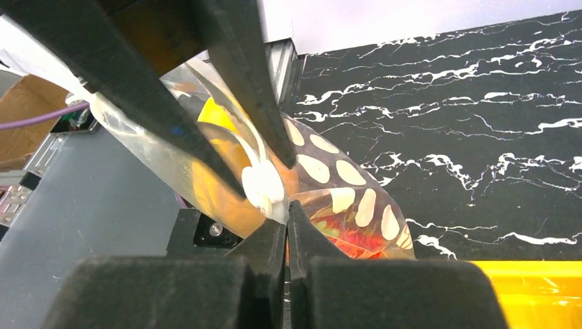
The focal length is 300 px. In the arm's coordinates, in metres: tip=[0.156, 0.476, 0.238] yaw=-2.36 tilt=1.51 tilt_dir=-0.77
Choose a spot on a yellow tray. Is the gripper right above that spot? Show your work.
Yellow tray: at (536, 286)
Going straight down, the gripper lands at: (340, 297)
Offset right in the picture ~ 0.168 m
Offset up in the picture ~ -0.012 m, after correcting for the viewing angle (in raw pixels, the point is above the landing spot)
Picture right, in the arm's axes = (cos(yaw), sin(yaw)) = (cos(-2.36), sin(-2.36)) = (-0.710, -0.704)
Picture up, in the arm's axes = (-sin(yaw), cos(yaw)) = (0.704, -0.710)
Move = offset right * picture right + offset up * picture up = 0.168 * (-0.710, -0.704) + (-0.012) * (0.704, -0.710) = (-0.128, -0.110) m
Goal = tip + move = (0.156, 0.476) + (-0.128, -0.110) = (0.028, 0.366) m
Distance to move = sqrt((-0.128)**2 + (-0.110)**2) = 0.169 m
Lined up (within 0.02 m)? 0.169 >= 0.02, so no
